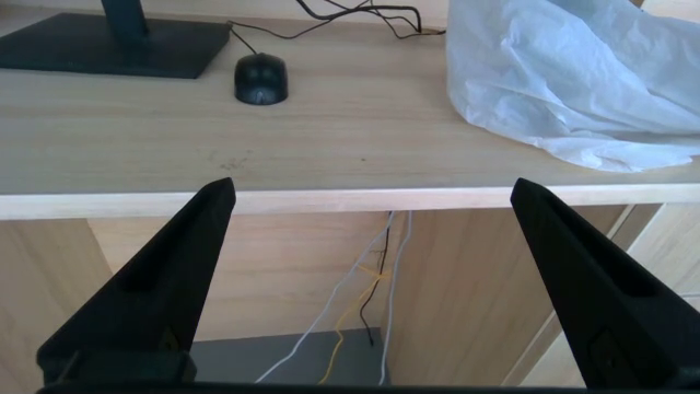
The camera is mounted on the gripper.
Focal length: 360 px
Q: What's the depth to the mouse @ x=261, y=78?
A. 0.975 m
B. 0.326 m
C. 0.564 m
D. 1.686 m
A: B. 0.326 m
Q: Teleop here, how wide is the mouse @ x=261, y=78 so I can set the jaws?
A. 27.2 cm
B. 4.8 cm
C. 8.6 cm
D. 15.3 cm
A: B. 4.8 cm
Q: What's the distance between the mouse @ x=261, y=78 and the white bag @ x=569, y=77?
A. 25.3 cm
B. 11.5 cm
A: A. 25.3 cm
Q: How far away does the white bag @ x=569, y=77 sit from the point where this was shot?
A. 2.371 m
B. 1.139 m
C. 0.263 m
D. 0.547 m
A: C. 0.263 m
